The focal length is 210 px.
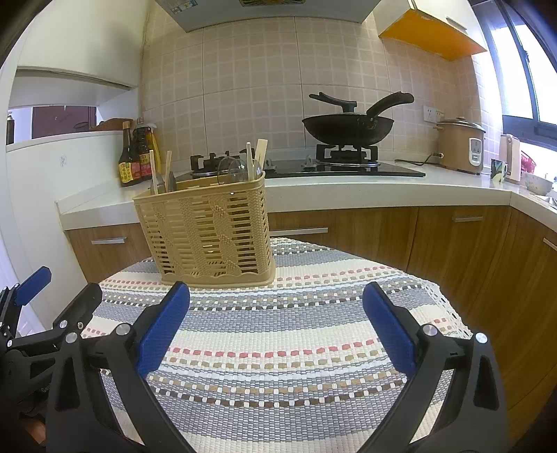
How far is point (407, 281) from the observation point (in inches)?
10.01

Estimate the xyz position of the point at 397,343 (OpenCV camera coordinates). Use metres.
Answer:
(0.048, 0.047, 0.067)

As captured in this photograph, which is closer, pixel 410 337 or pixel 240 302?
pixel 410 337

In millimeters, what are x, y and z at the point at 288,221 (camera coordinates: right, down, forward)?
(21, -11, 413)

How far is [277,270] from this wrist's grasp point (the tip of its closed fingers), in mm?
193

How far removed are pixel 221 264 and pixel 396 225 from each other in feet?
1.237

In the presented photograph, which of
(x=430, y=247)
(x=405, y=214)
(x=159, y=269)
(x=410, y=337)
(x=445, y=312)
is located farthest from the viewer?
(x=430, y=247)

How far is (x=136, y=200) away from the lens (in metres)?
0.244

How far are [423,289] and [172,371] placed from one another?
0.321 m

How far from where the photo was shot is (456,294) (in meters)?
0.519

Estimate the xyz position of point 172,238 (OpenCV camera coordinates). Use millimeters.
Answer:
(-141, 17, 264)

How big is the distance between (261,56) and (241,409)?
43.70 inches

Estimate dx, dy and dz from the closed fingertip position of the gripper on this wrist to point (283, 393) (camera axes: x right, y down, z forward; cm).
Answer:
(0.4, 10.9, 1.5)

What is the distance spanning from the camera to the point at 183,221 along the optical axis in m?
0.251

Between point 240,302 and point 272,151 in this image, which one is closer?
point 240,302

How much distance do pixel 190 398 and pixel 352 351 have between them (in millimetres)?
163

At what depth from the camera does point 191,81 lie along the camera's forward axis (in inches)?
30.61

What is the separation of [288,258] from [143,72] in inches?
46.40

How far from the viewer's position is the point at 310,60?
751 millimetres

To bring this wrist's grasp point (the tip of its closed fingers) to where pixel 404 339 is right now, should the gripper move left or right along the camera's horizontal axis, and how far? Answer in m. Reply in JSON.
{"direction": "right", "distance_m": 0.047}

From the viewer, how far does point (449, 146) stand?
2.248 feet

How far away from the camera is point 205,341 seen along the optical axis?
20.3 centimetres

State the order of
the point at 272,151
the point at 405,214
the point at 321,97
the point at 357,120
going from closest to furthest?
the point at 405,214, the point at 357,120, the point at 321,97, the point at 272,151

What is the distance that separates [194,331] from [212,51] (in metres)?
1.093

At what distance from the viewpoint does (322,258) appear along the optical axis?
1.102 ft

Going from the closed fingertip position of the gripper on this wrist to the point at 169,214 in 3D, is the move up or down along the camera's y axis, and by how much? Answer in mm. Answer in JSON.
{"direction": "up", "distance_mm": 52}

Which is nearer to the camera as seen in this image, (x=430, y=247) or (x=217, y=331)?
(x=217, y=331)
